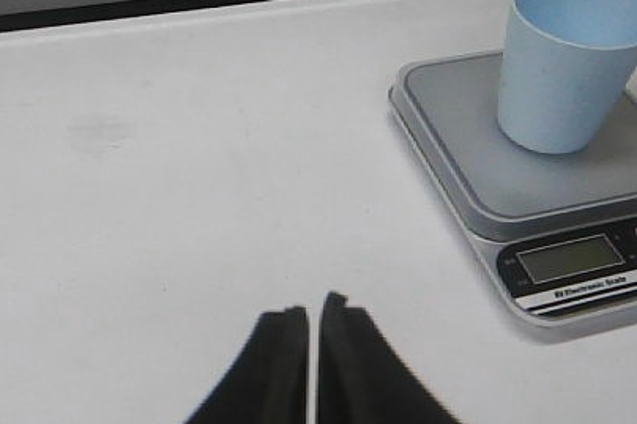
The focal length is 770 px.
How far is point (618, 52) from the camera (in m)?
0.38
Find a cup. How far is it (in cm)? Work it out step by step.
Location: (582, 27)
Endpoints: (506, 31), (623, 89)
Apparent span = sqrt((623 - 506)**2 + (89 - 31)**2) = 131 px
Real span ~ 6.9 cm
Distance = focal length * real span / apparent span = 770 * 6.9 / 131 = 40.6 cm
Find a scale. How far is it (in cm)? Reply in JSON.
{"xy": [606, 227], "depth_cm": 43.0}
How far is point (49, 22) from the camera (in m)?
0.59
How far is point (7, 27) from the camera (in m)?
0.58
